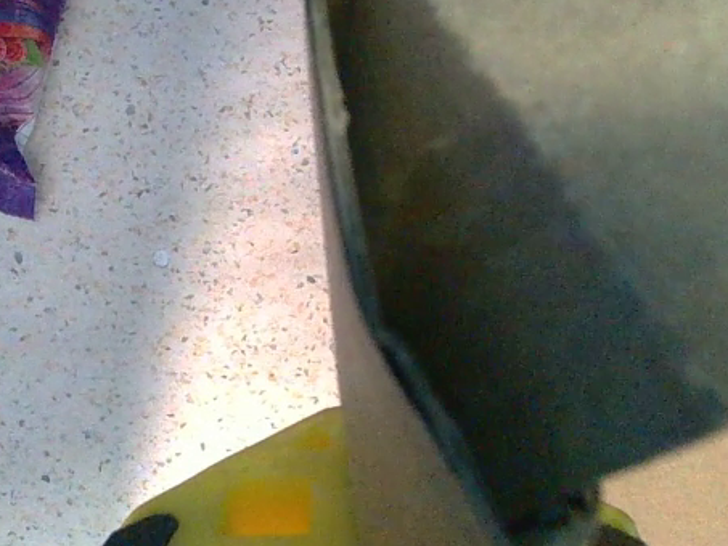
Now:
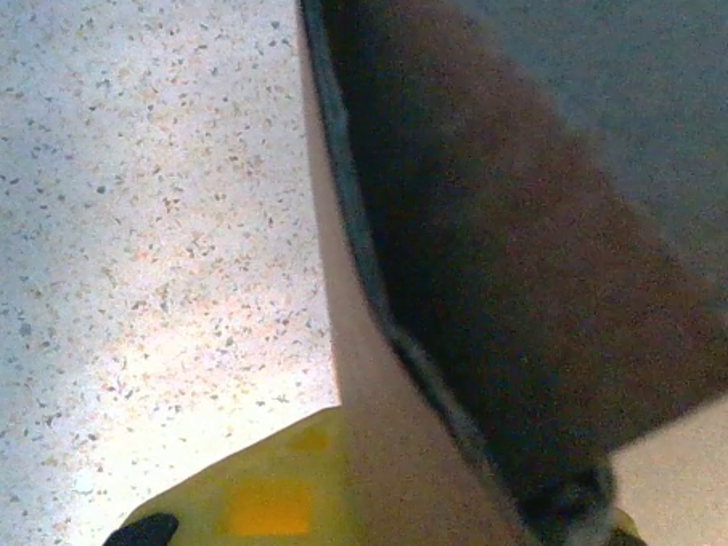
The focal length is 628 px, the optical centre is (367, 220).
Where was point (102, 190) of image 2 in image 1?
[206, 2]
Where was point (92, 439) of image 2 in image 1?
[172, 219]
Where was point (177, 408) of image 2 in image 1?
[249, 212]
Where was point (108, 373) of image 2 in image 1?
[192, 164]
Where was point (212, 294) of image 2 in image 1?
[294, 113]
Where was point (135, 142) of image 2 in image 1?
out of view
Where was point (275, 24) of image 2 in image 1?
out of view
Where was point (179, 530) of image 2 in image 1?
on the gripper
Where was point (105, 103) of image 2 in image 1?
out of view
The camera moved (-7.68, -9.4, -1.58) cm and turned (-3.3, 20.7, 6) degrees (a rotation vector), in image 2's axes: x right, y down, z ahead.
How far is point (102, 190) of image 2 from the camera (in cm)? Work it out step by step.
In image 1: (206, 2)
Lens distortion: small
Corrected for the turn = (206, 2) rotated by (3.3, -20.7, -6) degrees = (-113, -51)
Shift in y = -51 - 190 = -241 px
Pixels from centre = -51 - 220 = -271 px
Depth = (focal length * move down - pixels from centre * move ahead) / shift = (628 * (-9.4) - (-271) * (-1.58)) / (-241) = (-5903.2 - 428.18) / (-241) = -6331.38 / (-241) = 26.3 cm
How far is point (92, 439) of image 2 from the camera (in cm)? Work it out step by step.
In image 1: (172, 219)
Lens distortion: small
Corrected for the turn = (172, 219) rotated by (3.3, -20.7, -6) degrees = (-124, 217)
Shift in y = 217 - 439 = -222 px
Pixels from centre = 217 - 220 = -3 px
Depth = (focal length * move down - pixels from centre * move ahead) / shift = (628 * (-9.4) - (-3) * (-1.58)) / (-222) = (-5903.2 - 4.74) / (-222) = -5907.94 / (-222) = 26.6 cm
